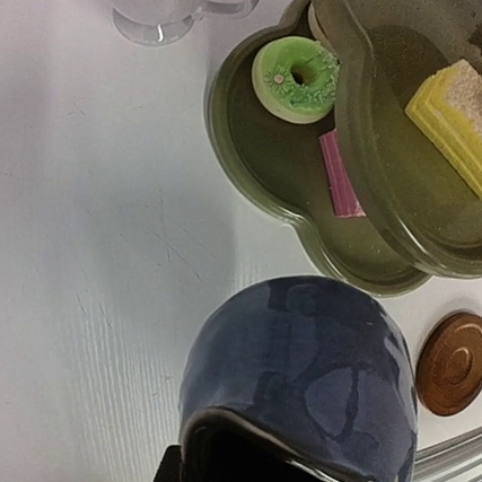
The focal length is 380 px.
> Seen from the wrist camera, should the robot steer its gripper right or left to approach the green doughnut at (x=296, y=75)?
right
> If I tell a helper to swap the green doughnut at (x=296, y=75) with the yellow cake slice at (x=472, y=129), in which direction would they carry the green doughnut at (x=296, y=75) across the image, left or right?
right
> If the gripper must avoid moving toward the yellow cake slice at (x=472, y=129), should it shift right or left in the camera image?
left
